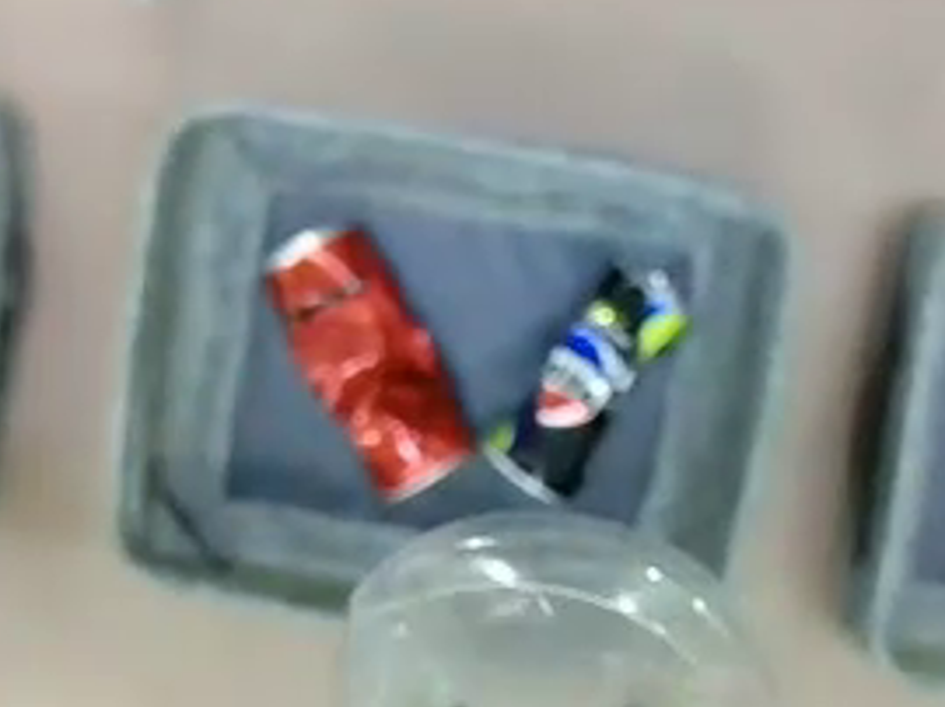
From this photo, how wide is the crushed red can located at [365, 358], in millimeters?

59

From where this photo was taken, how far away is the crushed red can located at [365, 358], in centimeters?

58.2

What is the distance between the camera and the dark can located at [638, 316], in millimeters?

564

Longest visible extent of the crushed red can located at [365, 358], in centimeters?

12.9

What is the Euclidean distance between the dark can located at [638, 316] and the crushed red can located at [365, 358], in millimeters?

125

